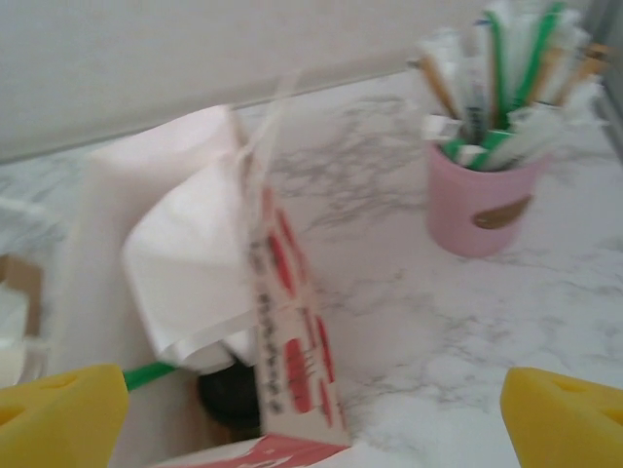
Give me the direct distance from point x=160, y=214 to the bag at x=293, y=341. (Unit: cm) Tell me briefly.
Estimated: 14cm.

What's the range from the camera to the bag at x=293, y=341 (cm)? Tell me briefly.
Estimated at 25cm.

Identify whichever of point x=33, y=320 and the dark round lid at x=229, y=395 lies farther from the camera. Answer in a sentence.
It would be point x=33, y=320.

